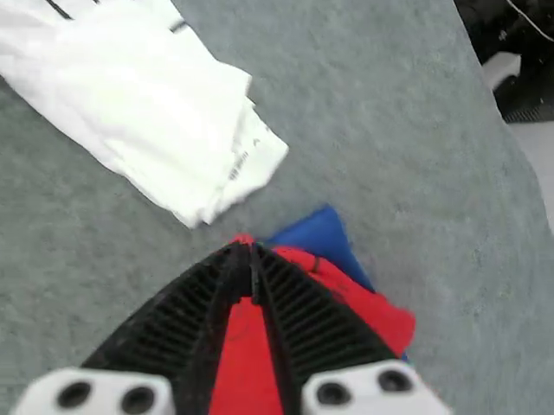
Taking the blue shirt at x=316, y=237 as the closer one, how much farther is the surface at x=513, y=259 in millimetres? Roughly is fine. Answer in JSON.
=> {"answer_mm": 114}
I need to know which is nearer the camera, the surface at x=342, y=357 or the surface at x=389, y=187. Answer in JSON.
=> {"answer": "surface at x=342, y=357"}
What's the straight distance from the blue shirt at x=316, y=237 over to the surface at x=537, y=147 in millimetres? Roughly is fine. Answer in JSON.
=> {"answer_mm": 792}
